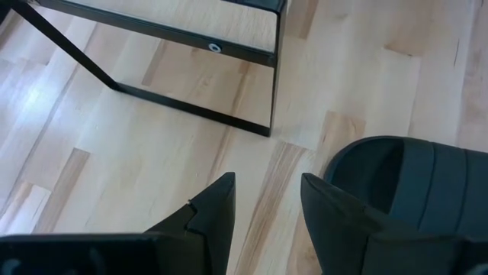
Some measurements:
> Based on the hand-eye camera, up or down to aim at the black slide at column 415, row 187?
down
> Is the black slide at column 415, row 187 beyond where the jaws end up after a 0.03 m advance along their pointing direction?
yes
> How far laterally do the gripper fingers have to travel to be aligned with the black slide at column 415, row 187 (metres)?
0.128 right
